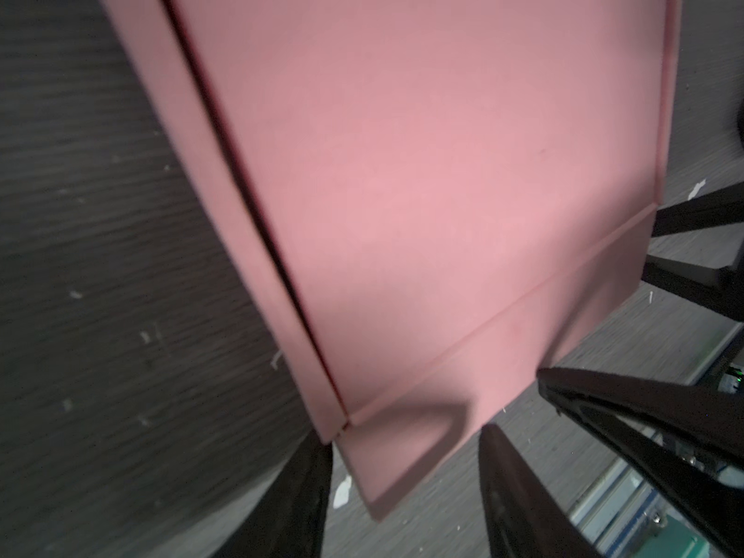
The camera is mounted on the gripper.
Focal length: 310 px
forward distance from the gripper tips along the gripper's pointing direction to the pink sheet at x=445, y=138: 0.5 inches
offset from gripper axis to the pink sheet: 0.4 inches to the right, 3.2 inches up
